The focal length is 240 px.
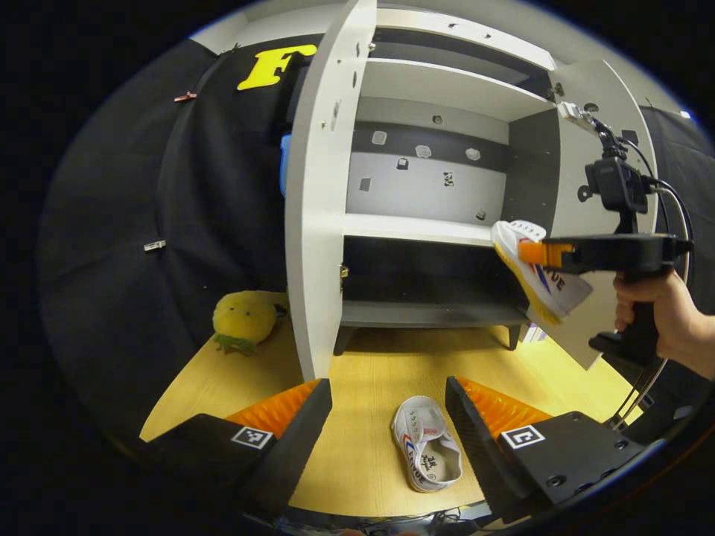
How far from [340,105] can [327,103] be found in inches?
3.09

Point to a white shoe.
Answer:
(426, 451)

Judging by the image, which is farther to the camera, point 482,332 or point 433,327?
point 482,332

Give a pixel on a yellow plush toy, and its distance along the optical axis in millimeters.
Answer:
(243,318), 484 millimeters

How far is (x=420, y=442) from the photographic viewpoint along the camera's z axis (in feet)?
0.795

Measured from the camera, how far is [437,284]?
638 millimetres

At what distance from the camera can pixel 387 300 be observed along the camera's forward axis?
1.774 feet

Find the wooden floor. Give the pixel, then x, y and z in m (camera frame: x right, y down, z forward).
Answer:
(372, 372), at (0.026, 0.248, 0.453)

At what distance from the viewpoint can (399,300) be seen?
54.2cm

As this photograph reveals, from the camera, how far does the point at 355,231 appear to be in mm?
441

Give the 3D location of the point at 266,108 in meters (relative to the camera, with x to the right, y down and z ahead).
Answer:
(-0.358, -0.653, 0.631)

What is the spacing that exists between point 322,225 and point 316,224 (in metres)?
0.033

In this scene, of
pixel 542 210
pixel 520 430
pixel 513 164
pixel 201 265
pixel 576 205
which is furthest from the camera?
pixel 201 265

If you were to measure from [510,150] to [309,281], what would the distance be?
2.539 feet

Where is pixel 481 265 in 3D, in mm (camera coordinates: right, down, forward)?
(391, -10, 680)

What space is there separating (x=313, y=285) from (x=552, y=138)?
25.77 inches

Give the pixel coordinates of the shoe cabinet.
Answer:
[424, 223]

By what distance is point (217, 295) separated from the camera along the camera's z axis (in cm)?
83.5

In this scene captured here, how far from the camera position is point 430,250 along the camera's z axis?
686 mm

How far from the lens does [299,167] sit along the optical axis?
0.515 ft

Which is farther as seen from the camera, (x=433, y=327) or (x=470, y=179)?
(x=470, y=179)
